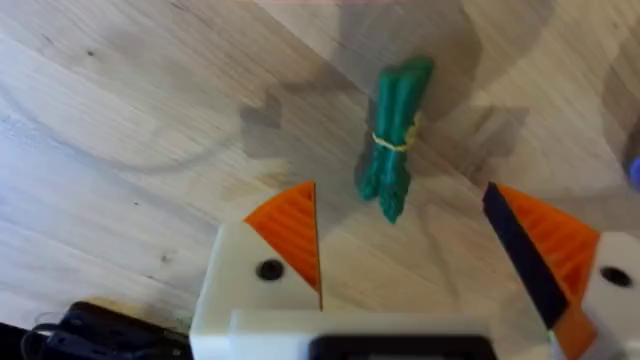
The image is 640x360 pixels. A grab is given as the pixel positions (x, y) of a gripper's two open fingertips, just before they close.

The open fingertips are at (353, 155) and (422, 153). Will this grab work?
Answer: Yes

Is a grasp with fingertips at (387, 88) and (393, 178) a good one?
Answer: No

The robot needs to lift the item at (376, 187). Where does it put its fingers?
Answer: [[353, 139], [422, 140]]

